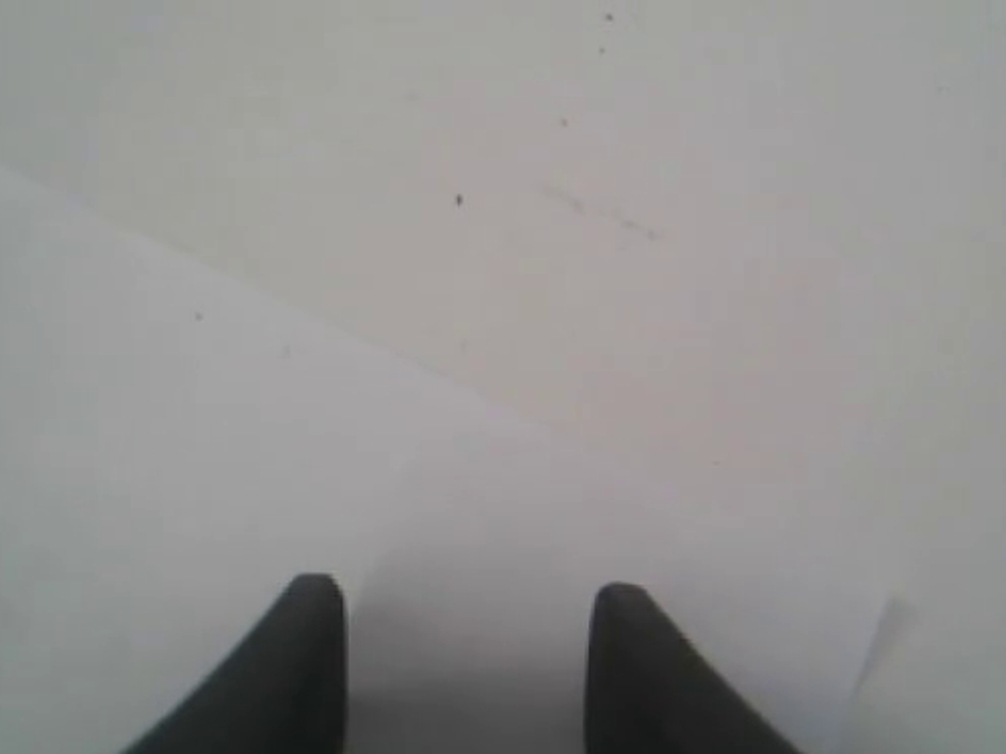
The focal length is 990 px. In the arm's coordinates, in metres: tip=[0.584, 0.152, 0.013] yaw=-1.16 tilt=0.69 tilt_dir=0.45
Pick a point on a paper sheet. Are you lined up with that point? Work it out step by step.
Paper sheet: pixel (103, 444)
Going straight down, the gripper lands at: (480, 713)
Offset right in the picture ~ -0.056 m
Offset up in the picture ~ 0.037 m
Picture right, in the arm's axes = (cos(yaw), sin(yaw)) = (cos(-1.16), sin(-1.16)) = (0.399, -0.917)
Picture up, in the arm's axes = (-sin(yaw), cos(yaw)) = (0.917, 0.399)
Move = offset right * picture right + offset up * picture up = -0.056 * (0.399, -0.917) + 0.037 * (0.917, 0.399) = (0.012, 0.066) m
New position = tip + move = (0.584, 0.152) + (0.012, 0.066) = (0.596, 0.218) m
Length of the move = sqrt(0.012**2 + 0.066**2) = 0.067 m
Lined up (within 0.02 m)? 0.067 >= 0.02, so no
